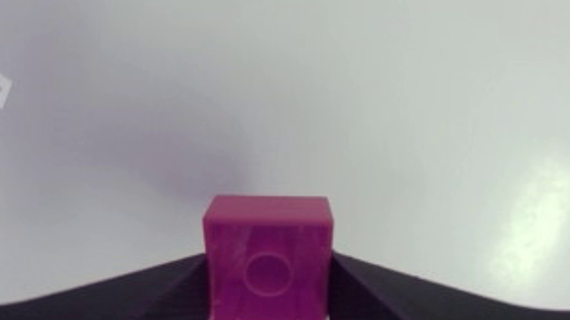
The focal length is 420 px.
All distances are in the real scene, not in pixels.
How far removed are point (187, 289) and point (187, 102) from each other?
102mm

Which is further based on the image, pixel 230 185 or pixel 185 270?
pixel 230 185

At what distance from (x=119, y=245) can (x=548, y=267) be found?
7.64 inches

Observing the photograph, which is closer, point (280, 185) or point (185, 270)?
point (185, 270)

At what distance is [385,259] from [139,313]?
128mm

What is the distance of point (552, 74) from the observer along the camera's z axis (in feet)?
0.497

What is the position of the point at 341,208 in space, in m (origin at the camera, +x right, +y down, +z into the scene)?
(0.022, 0.019, 0.165)

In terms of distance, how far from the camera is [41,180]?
17.7 centimetres

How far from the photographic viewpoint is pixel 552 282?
0.524ft

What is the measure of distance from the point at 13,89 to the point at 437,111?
0.637 ft

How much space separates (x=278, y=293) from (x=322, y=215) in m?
0.021

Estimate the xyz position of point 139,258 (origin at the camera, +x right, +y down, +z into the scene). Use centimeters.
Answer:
(-6.4, 4.4, 17.5)

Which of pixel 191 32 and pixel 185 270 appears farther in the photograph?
pixel 191 32

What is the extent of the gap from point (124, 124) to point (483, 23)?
156mm

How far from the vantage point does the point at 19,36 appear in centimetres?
17.1

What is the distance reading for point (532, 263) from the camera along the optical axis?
0.160m

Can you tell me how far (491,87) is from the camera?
0.155 meters

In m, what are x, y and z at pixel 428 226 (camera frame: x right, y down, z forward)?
(0.058, 0.027, 0.163)

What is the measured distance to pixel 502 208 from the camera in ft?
0.522

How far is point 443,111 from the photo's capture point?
0.158m

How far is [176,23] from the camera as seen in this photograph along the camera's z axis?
6.44 inches
